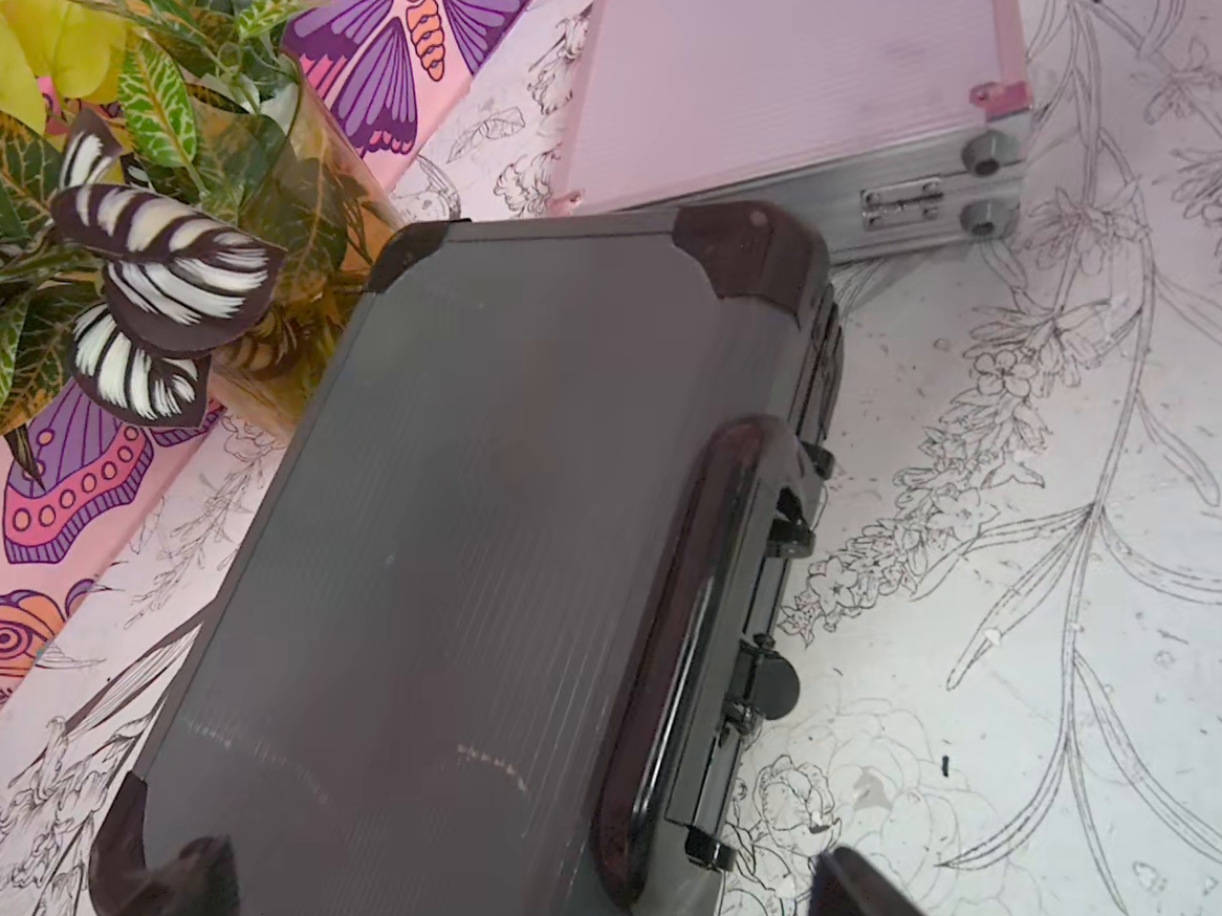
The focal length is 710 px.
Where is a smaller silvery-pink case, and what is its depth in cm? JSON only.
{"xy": [804, 45], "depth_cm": 34.2}
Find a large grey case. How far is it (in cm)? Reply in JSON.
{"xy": [476, 688], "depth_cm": 23.2}
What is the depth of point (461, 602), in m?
0.250
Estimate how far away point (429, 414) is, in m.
0.297
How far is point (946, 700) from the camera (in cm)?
25.7
